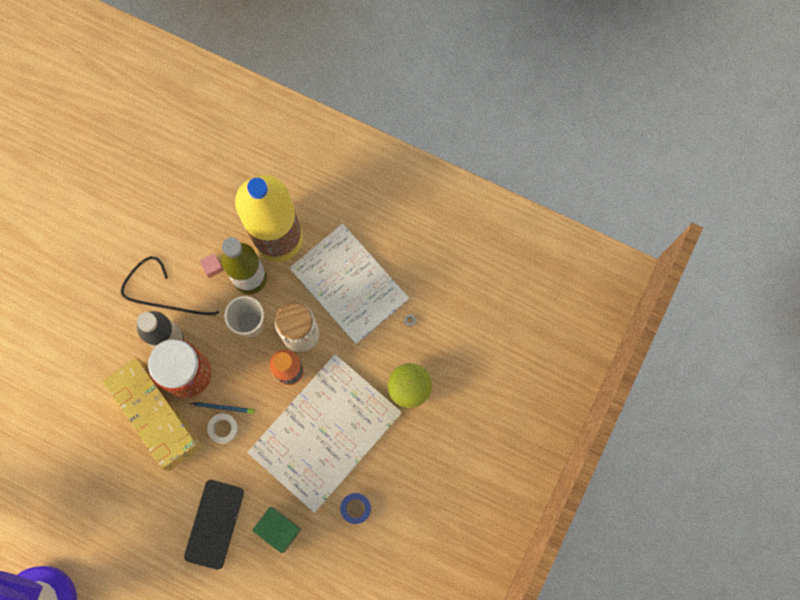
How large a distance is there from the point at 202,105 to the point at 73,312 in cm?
44.4

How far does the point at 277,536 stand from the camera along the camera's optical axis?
6.059 ft

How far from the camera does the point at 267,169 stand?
203.9 centimetres

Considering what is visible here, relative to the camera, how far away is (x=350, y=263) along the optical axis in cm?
199.2

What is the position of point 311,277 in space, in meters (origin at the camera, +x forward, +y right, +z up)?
(1.987, -0.157, 0.040)

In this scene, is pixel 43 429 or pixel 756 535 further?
pixel 756 535

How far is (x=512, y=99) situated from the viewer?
9.974ft

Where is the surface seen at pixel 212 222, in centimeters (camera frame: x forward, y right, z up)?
(201.9, -33.8, 14.0)

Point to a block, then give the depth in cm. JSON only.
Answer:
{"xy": [276, 529], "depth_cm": 184.9}

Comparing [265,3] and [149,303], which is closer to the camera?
[149,303]

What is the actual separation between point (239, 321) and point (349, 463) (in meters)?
0.318

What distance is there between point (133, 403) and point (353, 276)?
1.435 ft

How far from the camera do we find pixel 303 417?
193.7cm

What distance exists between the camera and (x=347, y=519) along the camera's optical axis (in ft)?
6.219

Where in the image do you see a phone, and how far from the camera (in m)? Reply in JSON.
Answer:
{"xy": [214, 524], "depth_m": 1.904}

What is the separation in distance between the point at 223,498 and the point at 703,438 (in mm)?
1433

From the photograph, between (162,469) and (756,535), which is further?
(756,535)

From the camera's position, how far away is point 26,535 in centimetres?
190.8

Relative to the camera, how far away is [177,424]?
6.151 ft
